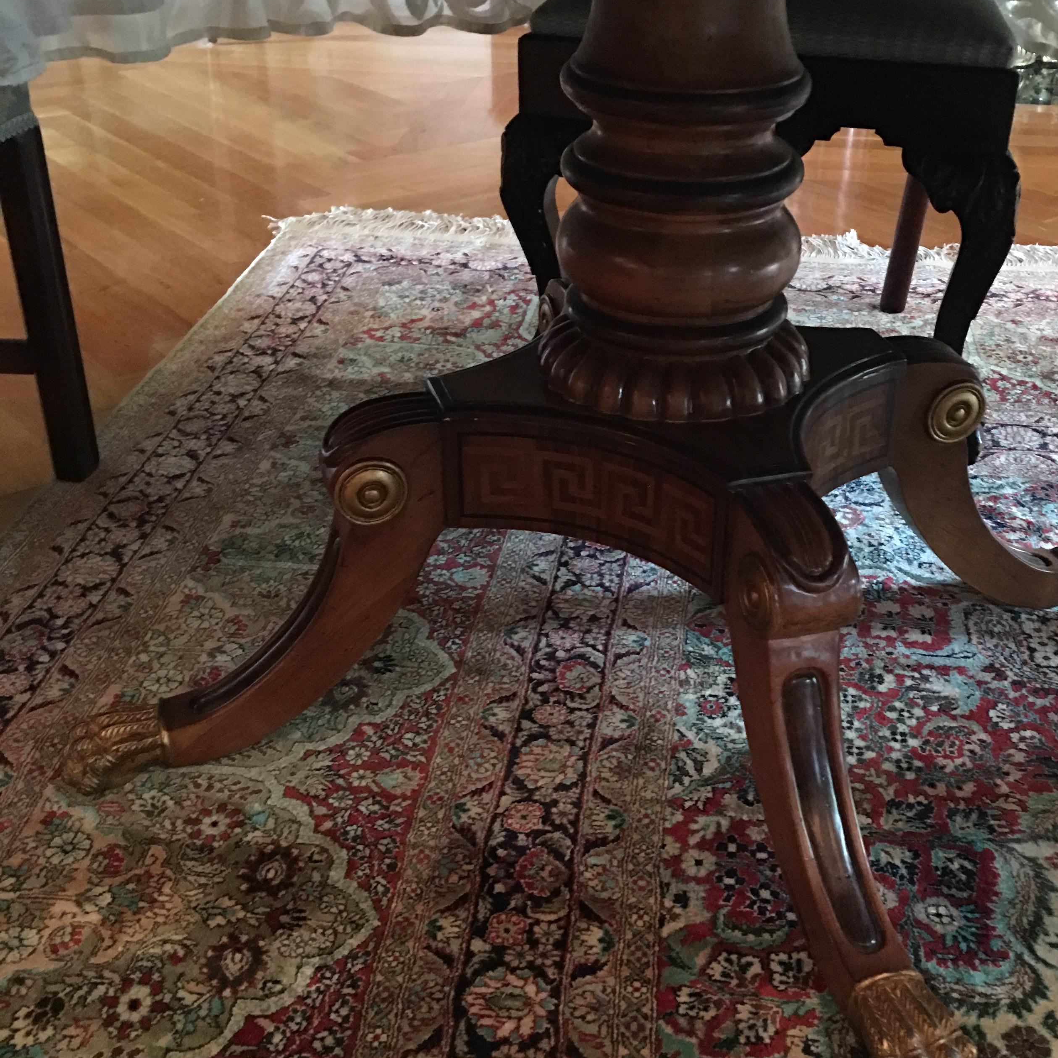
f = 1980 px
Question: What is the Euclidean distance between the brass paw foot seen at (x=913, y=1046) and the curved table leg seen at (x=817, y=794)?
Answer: Approx. 0.6 ft

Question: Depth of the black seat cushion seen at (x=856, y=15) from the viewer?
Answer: Approx. 5.8 ft

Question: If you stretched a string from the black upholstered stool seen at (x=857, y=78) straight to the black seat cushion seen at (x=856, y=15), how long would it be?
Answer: Approx. 0.2 ft

